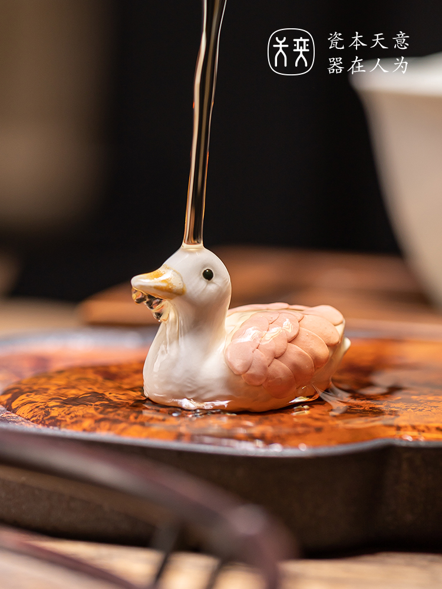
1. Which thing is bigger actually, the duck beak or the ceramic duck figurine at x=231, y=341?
The ceramic duck figurine
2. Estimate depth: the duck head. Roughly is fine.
25 centimeters
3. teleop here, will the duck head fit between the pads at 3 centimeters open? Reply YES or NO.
YES
